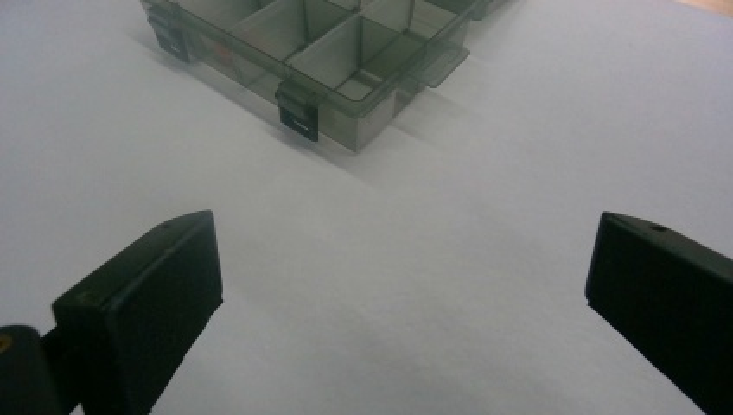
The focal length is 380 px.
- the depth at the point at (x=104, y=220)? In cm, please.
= 19.5
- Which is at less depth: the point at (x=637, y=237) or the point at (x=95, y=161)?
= point at (x=637, y=237)
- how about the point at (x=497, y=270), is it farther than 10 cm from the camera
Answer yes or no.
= yes
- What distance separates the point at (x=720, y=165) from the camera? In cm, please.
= 22.6
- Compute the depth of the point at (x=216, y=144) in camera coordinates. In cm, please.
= 22.5
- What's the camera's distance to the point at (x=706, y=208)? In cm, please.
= 20.8
